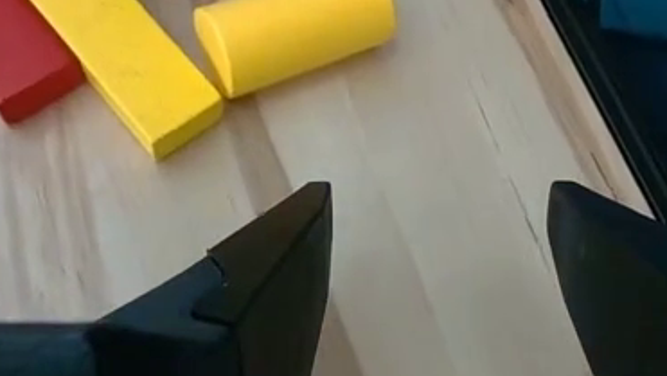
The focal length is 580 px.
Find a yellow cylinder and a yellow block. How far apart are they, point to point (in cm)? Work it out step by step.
Yellow cylinder: pixel (310, 20), depth ~ 18.2 cm
Yellow block: pixel (157, 90), depth ~ 17.1 cm
Difference across the image ~ 4.9 cm
Depth difference = 18.2 - 17.1 = 1.1 cm
Straight-line distance = sqrt(difference across the image**2 + depth difference**2) = sqrt(4.9**2 + 1.1**2) = 5.0 cm
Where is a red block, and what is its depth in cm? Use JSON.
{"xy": [13, 56], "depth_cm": 16.5}
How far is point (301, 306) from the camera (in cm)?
8.3
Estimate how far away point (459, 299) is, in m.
0.18
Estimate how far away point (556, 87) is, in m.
0.23
